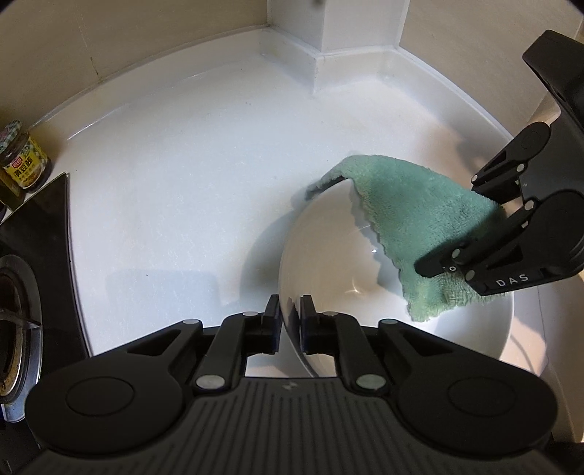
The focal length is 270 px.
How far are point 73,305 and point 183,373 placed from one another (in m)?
0.211

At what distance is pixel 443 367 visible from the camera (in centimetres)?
6.0

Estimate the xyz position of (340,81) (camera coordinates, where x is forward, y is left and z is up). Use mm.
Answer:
(338, -68, 233)

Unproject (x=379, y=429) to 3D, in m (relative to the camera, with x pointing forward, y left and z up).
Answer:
(0.045, -0.018, -0.038)

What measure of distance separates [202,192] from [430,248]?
20.7cm

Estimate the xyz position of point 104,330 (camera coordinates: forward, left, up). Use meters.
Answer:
(0.187, 0.163, -0.075)

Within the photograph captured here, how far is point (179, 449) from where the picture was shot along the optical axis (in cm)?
3.8

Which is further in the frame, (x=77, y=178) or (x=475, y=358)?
(x=77, y=178)

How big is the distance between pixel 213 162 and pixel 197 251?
103 millimetres

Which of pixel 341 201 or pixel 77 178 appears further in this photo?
pixel 77 178

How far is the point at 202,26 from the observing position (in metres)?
0.292

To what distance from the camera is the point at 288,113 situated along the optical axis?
0.309 meters

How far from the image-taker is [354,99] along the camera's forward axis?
0.330 m

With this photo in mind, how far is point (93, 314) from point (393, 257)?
0.263m

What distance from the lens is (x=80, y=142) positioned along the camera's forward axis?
29.2cm

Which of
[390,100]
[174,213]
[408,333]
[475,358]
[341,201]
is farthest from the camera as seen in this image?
[390,100]

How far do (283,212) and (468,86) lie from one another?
0.301 metres

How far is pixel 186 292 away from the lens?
0.683 ft

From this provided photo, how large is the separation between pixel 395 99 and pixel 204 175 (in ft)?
0.948

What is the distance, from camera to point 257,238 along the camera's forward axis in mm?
232

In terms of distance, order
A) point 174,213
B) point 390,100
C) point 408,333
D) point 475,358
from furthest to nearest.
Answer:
point 390,100, point 174,213, point 408,333, point 475,358

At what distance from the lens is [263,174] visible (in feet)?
0.865

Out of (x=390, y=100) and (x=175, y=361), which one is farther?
(x=390, y=100)
